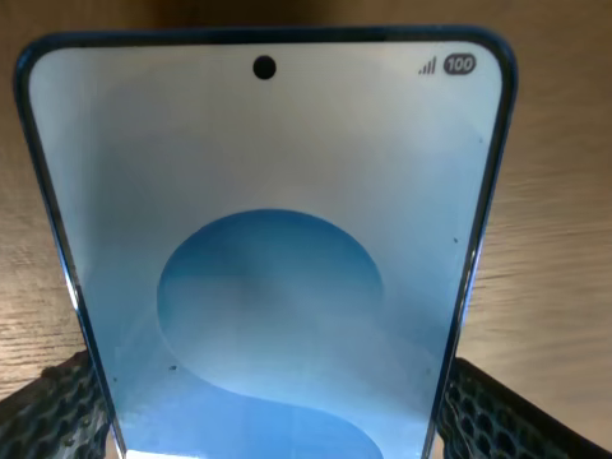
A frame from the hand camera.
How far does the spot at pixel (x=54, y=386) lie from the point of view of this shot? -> 2.8 in.
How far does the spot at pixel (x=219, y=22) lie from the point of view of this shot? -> 3.3 in.
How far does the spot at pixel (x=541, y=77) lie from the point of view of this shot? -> 4.0 in.
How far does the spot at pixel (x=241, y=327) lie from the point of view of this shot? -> 3.1 in.
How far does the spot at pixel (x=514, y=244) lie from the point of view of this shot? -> 4.9 in.
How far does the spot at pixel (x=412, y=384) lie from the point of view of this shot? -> 3.5 in.
